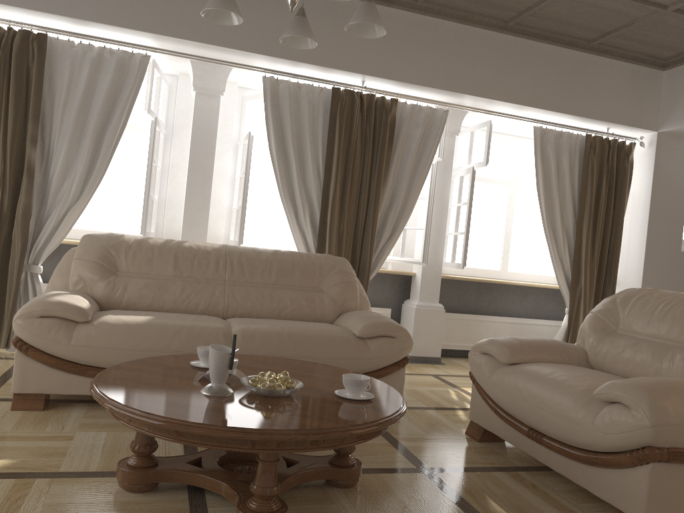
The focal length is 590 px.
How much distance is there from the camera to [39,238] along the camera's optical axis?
162 inches

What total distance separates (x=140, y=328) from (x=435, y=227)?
3068mm

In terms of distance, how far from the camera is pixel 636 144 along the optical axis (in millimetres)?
5629

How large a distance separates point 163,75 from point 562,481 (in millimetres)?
4118

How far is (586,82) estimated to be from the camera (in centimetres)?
515

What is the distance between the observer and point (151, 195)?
4.77 meters

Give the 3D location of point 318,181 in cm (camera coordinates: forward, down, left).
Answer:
(467, -59, 19)

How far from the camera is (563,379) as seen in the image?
261 cm

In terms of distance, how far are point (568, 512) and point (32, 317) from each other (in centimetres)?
255

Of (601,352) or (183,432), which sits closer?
(183,432)

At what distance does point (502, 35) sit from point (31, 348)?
4160 millimetres

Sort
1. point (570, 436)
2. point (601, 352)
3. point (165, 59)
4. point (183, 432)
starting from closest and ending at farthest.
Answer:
point (183, 432)
point (570, 436)
point (601, 352)
point (165, 59)

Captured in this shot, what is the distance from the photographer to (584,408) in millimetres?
2369

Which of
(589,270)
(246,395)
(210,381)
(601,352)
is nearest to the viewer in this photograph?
(246,395)

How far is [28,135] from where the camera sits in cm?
401

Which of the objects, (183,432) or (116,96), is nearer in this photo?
(183,432)

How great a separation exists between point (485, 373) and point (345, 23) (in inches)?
113

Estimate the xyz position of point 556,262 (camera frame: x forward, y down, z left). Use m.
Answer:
(5.35, 0.06, -1.93)

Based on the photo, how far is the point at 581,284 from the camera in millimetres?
5311

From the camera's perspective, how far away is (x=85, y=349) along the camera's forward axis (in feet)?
9.58

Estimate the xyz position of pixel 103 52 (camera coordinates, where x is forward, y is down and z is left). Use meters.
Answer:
(4.19, -1.44, 1.69)

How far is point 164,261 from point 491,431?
2.13 metres

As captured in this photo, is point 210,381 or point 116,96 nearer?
point 210,381
